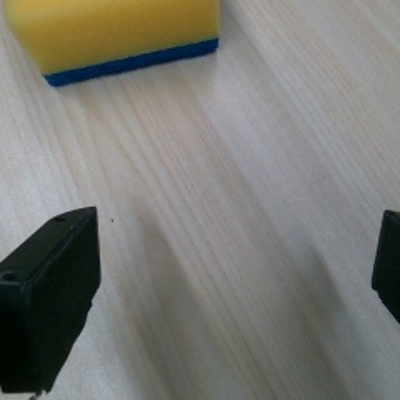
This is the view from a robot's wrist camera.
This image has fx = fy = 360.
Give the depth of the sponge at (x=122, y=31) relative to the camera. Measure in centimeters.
Approximately 12.3 centimetres.
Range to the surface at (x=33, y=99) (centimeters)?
14.2 centimetres.
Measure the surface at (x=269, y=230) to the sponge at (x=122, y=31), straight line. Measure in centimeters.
My estimate is 8.5 centimetres.
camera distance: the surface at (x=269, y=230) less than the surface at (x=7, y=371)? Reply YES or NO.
NO
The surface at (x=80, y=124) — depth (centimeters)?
Its depth is about 13.9 centimetres.
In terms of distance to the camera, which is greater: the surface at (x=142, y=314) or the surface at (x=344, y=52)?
The surface at (x=344, y=52) sits farther back.
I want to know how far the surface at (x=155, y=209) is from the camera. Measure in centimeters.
Maybe 12.9 centimetres.
